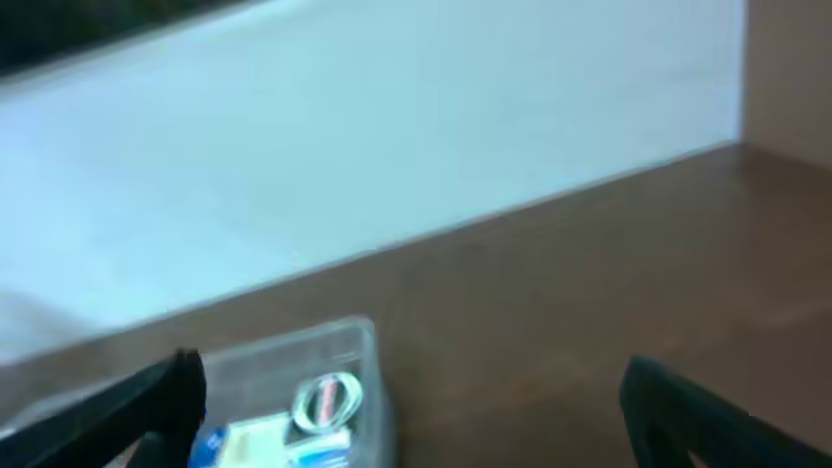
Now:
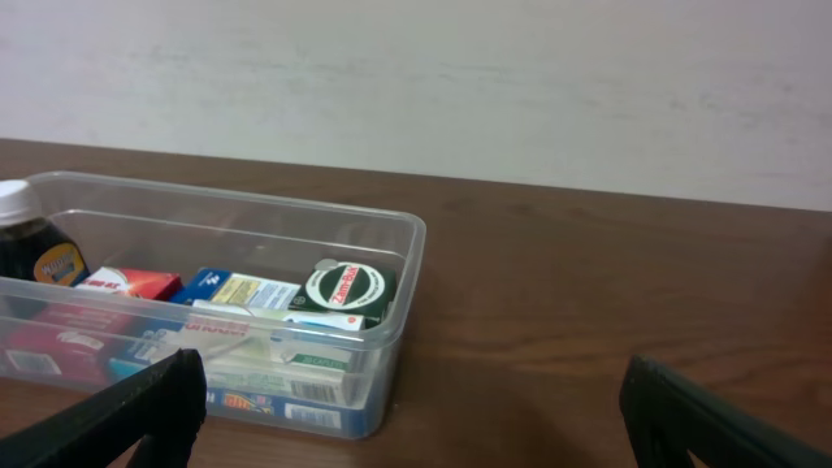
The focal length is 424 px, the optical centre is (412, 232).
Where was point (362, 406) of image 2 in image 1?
out of view
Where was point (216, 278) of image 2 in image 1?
[216, 439]
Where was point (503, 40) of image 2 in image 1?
[393, 117]
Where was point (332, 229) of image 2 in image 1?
[300, 353]
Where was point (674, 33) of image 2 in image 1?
[529, 58]
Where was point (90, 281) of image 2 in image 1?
out of view
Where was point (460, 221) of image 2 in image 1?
[418, 284]
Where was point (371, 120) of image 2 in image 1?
[309, 223]
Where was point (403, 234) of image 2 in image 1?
[360, 335]
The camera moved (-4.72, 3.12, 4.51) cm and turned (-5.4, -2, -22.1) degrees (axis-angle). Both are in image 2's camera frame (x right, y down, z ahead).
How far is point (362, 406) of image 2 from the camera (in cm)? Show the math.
Same point in image 1: out of view, so can't triangulate
Depth ≈ 24.5 cm
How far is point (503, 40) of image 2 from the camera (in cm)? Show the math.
Same point in image 1: (393, 117)
Lens distortion: small
Corrected for the turn = (393, 117) rotated by (5.4, 2, 22.1) degrees = (461, 78)
Parallax in x = 461 - 503 = -42 px
Pixels from centre = 461 - 412 = 49 px
Depth = (focal length * move right - pixels from centre * move ahead) / parallax = (424 * (-4.72) - 49 * 4.51) / (-42) = (-2001.28 - 220.99) / (-42) = -2222.27 / (-42) = 52.9 cm
